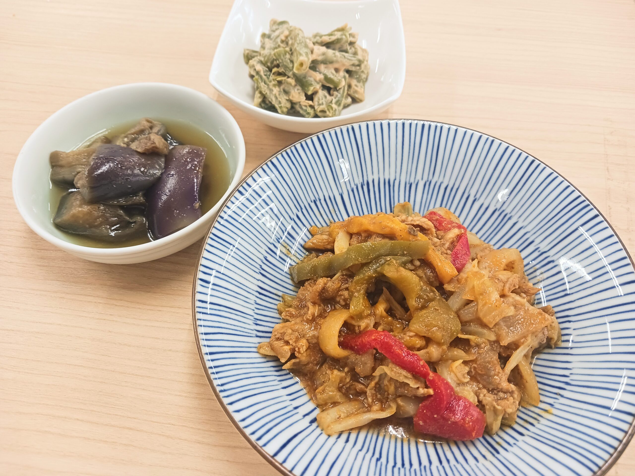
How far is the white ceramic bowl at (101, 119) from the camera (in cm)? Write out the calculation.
Endpoints: (13, 172), (243, 172)
True size ≈ 14.1 cm
Apparent size = 243 − 13 = 230 px
Focal length ≈ 500 px
Distance from the camera = focal length × true size / apparent size = 500 × 14.1 / 230 = 30.7 cm
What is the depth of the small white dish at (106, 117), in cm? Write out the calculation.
Endpoints: (12, 172), (241, 172)
True size ≈ 14.0 cm
Apparent size = 241 − 12 = 229 px
Distance from the camera = focal length × true size / apparent size = 500 × 14.0 / 229 = 30.6 cm
